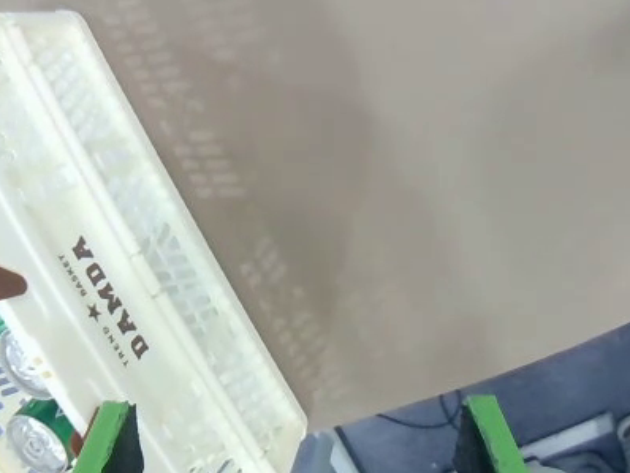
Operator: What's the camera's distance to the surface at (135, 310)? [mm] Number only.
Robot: 312
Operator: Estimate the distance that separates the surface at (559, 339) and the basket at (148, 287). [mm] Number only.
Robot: 288
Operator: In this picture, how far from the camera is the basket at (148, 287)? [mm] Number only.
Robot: 328
